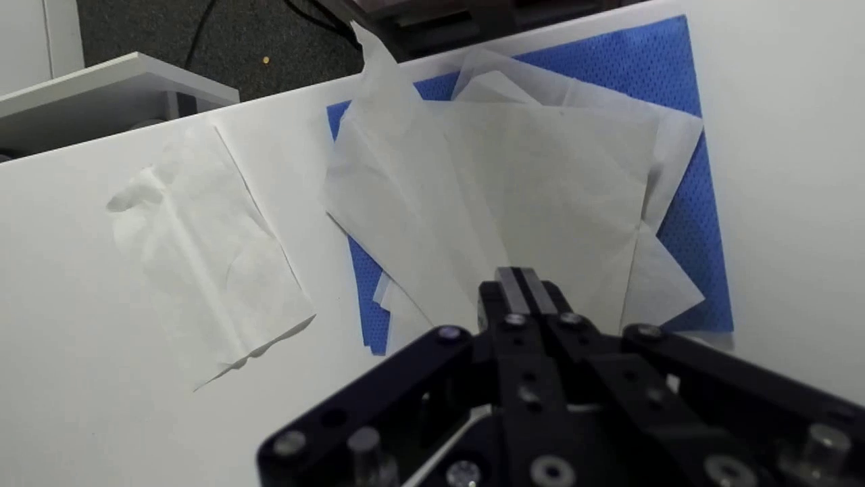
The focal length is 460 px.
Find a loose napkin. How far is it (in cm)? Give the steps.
Location: (209, 258)
Endpoints: (153, 163), (257, 356)
Span in pixels = sqrt((257 - 153)**2 + (356 - 163)**2) = 219 px
True span ~ 20.1 cm
Depth = focal length * true span / span in pixels = 460 * 20.1 / 219 = 42.2 cm
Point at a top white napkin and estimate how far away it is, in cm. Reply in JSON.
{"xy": [460, 196], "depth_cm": 31.9}
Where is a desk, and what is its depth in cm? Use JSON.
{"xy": [797, 169], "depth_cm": 26.9}
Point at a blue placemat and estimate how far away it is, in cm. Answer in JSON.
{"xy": [695, 244], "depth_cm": 28.2}
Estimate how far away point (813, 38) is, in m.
0.264
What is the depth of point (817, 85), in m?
0.264
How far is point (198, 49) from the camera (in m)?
1.517
